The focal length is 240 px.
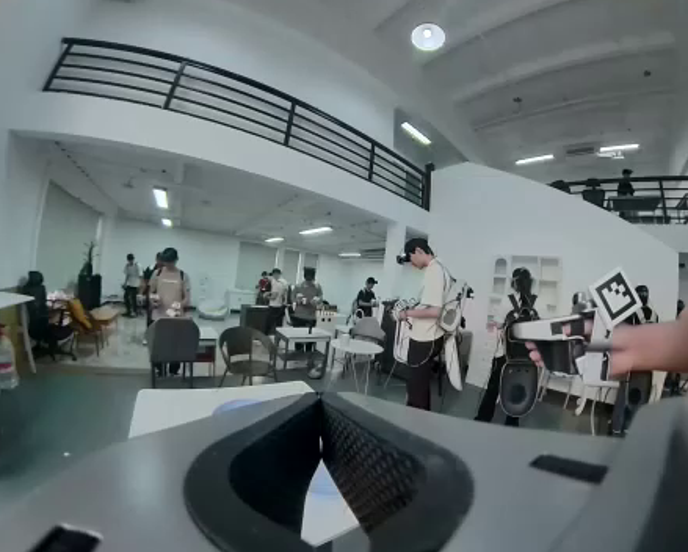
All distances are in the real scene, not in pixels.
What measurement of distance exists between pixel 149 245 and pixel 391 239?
5430 millimetres

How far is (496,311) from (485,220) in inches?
57.94

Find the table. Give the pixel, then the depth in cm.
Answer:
[187,408], 63.6 cm

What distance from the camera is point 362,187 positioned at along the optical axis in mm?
3445

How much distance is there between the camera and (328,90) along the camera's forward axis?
325.0 centimetres

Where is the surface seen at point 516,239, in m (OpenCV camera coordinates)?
(2.582, -0.540, 3.176)

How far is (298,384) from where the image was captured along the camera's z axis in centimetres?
101.0

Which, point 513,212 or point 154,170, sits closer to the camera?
point 154,170

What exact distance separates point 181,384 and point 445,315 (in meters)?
2.638

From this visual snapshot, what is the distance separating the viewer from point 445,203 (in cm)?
433.0

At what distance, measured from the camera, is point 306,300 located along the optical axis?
3699mm

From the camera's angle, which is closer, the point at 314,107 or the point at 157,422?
the point at 157,422

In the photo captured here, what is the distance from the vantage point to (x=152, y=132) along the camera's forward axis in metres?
1.674

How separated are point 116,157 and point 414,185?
16.811ft

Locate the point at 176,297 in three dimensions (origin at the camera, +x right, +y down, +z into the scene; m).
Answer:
(-2.002, 0.260, 2.422)

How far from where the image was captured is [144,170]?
8.771 ft

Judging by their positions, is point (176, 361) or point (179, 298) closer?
point (176, 361)

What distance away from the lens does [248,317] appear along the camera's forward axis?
4.647 metres
